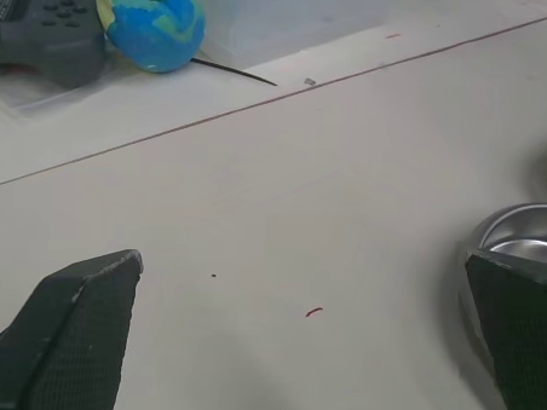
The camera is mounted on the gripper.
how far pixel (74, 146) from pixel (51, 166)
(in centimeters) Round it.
Around 2 cm.
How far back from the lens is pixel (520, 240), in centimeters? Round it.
24 cm from the camera.
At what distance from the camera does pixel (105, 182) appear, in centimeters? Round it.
Depth: 24 cm.
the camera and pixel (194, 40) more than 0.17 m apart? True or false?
true
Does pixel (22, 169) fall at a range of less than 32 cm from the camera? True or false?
true
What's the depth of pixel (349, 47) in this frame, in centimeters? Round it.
I'd say 37 cm.
